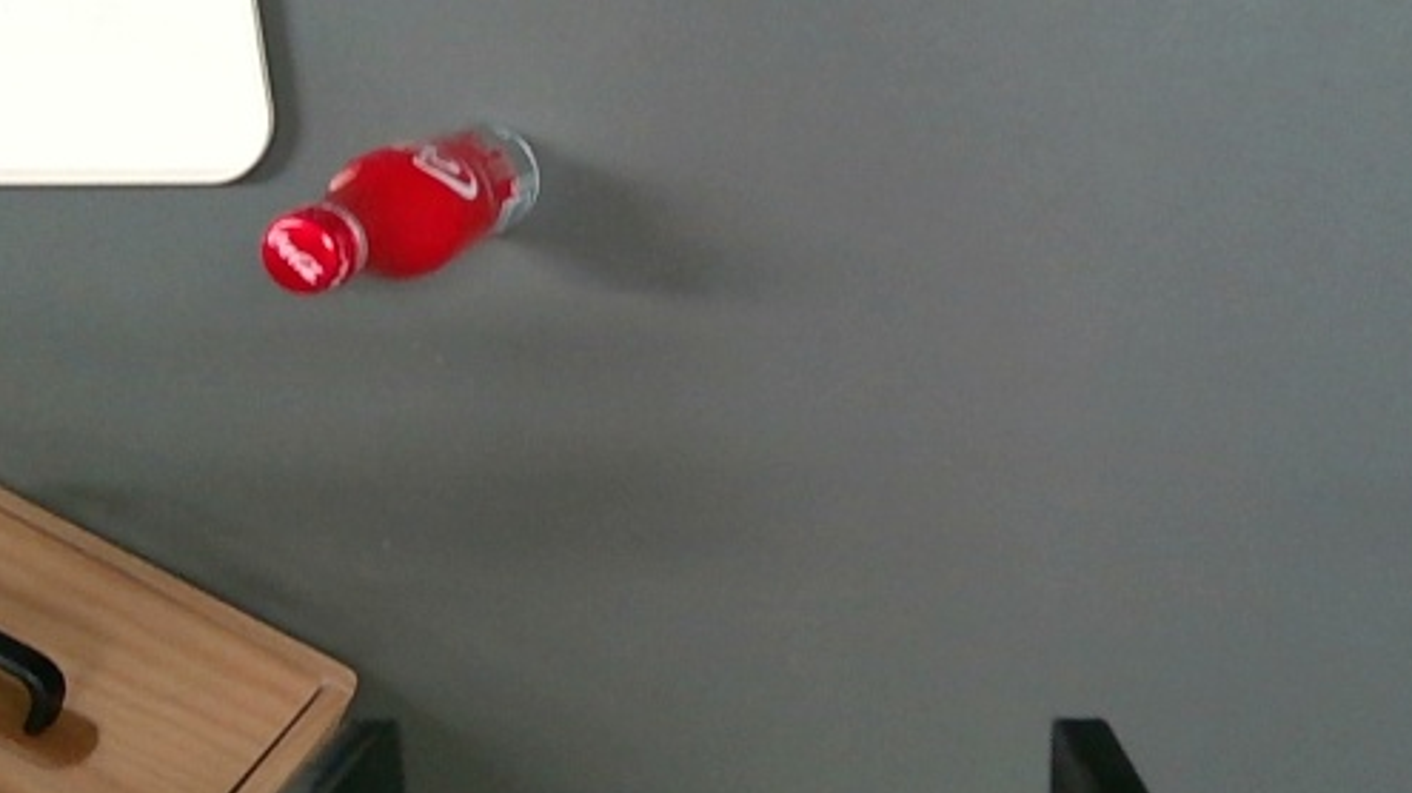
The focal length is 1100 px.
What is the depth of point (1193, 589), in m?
0.570
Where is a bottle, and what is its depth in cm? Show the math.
Location: (406, 206)
Edge pixels: (384, 150), (414, 275)
Size in pixels = sqrt((414 - 384)^2 + (275 - 150)^2) = 129 px
Physical size: about 4.9 cm
Depth = focal length * physical size / size in pixels = 1100 * 4.9 / 129 = 41.8 cm
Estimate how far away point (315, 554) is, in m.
0.592
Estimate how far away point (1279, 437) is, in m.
0.543
